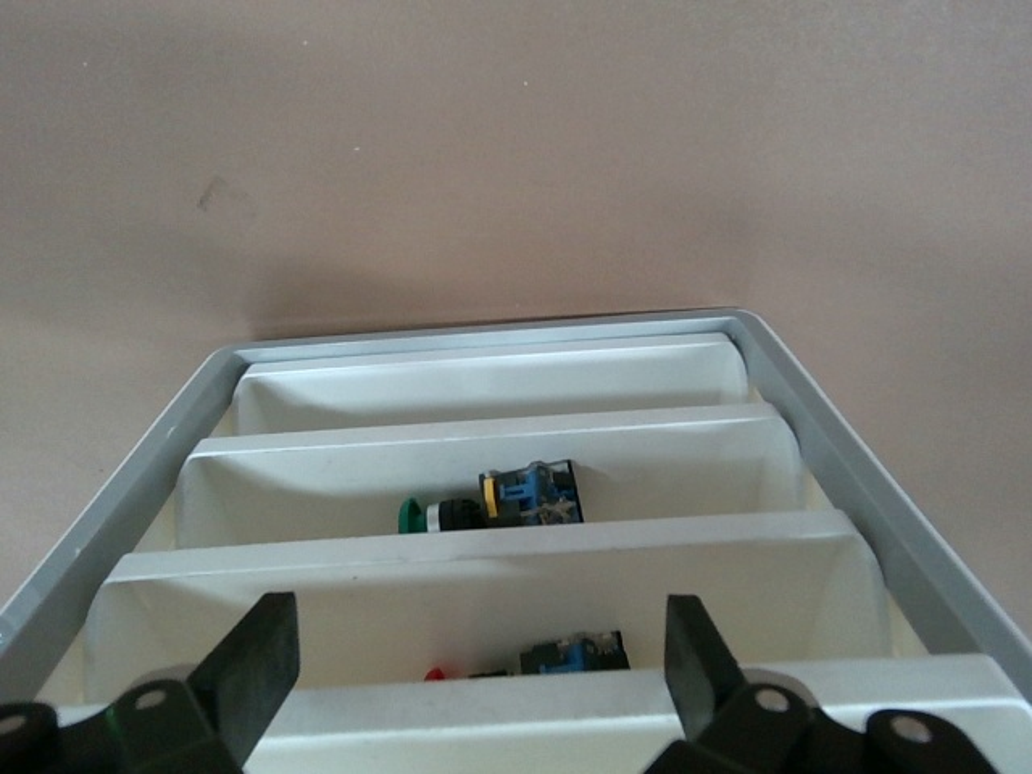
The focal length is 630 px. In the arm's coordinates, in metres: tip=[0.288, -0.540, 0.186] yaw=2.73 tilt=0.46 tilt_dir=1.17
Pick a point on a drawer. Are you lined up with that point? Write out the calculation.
Drawer: at (486, 589)
Going straight down, the gripper lands at: (496, 330)
Error right in the picture: about -0.002 m
Error up in the picture: about -0.027 m
Picture right, in the arm's axes = (cos(yaw), sin(yaw)) = (cos(2.73), sin(2.73)) = (-0.916, 0.400)
Picture up, in the arm's axes = (-sin(yaw), cos(yaw)) = (-0.400, -0.916)
Move = error right * picture right + error up * picture up = -0.002 * (-0.916, 0.400) + (-0.027) * (-0.400, -0.916) = (0.013, 0.024) m
New position = tip + move = (0.288, -0.540) + (0.013, 0.024) = (0.301, -0.516) m
Length of the move = sqrt(0.013^2 + 0.024^2) = 0.027 m
Lined up (within 0.02 m)? 0.027 >= 0.02, so no
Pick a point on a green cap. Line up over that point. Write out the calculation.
Green cap: at (410, 518)
Going straight down, the gripper lands at: (496, 330)
Error right in the picture: about -0.037 m
Error up in the picture: about -0.049 m
Picture right, in the arm's axes = (cos(yaw), sin(yaw)) = (cos(2.73), sin(2.73)) = (-0.916, 0.400)
Picture up, in the arm's axes = (-sin(yaw), cos(yaw)) = (-0.400, -0.916)
Move = error right * picture right + error up * picture up = -0.037 * (-0.916, 0.400) + (-0.049) * (-0.400, -0.916) = (0.053, 0.030) m
New position = tip + move = (0.288, -0.540) + (0.053, 0.030) = (0.341, -0.510) m
Length of the move = sqrt(0.053^2 + 0.030^2) = 0.061 m
Lined up before moving (within 0.02 m)? 0.061 >= 0.02, so no
